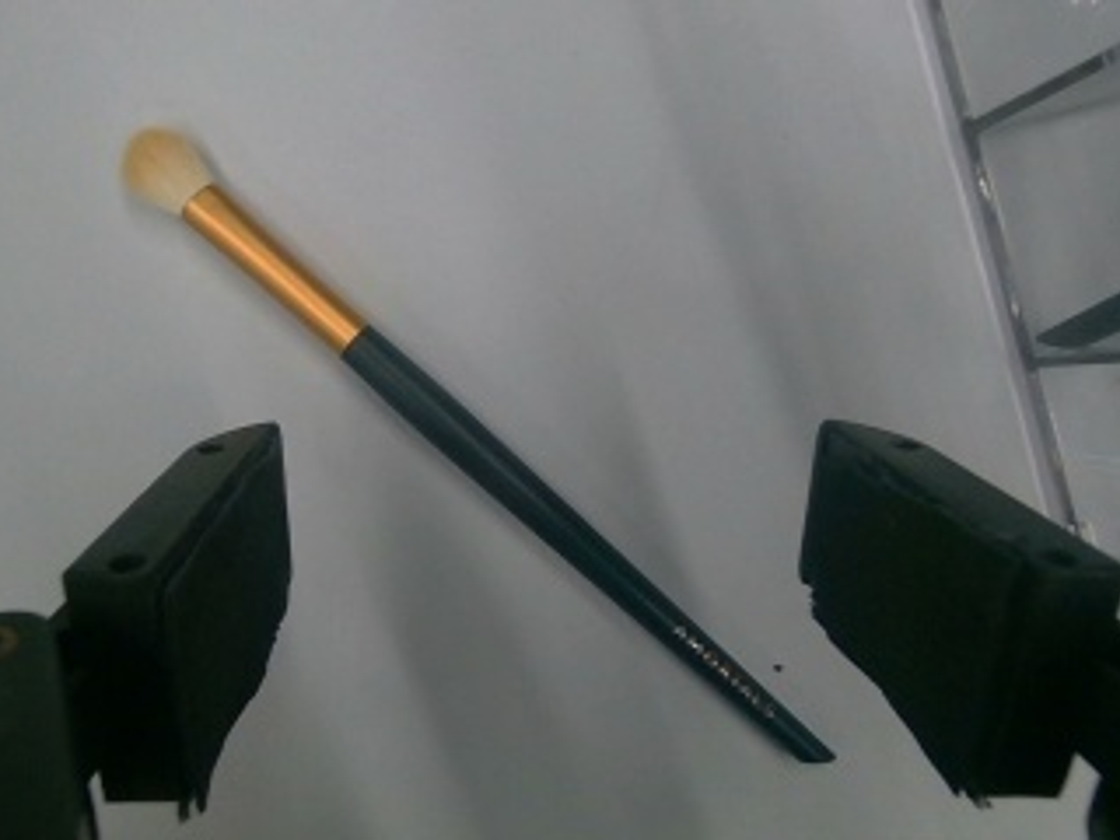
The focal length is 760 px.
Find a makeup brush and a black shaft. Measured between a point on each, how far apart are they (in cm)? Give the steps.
Makeup brush: at (166, 176), depth: about 12.0 cm
Black shaft: at (414, 393), depth: about 12.4 cm
Gap in the image plane: about 5.2 cm
Depth gap = 12.4 - 12.0 = 0.4 cm
Straight-line distance = sqrt(gap in the image plane^2 + depth gap^2) = sqrt(5.2^2 + 0.4^2) = 5.2 cm
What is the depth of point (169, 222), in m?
0.128
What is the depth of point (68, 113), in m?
0.127
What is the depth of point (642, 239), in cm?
13.0
